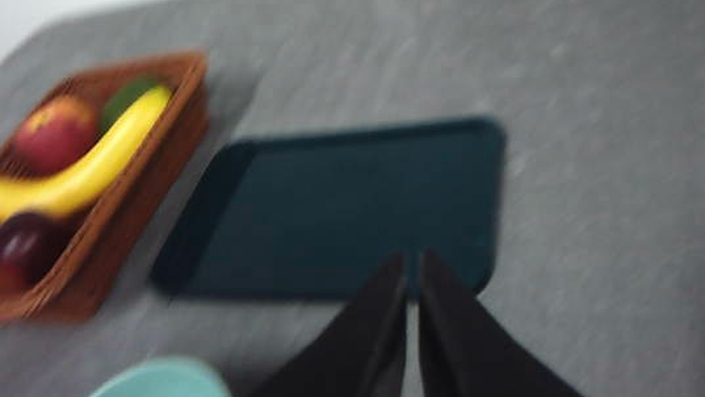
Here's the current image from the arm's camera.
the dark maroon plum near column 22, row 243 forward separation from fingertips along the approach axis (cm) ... 27.4
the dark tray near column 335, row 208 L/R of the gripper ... left
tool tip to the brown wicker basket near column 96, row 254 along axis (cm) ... 27.8
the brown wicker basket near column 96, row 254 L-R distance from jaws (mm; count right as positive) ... -235
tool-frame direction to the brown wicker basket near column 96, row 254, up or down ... down
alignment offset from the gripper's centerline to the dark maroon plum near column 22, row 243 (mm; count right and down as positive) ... -285, 166
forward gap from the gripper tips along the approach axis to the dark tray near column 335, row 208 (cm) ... 29.5
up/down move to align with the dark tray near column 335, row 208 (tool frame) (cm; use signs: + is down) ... 14.8
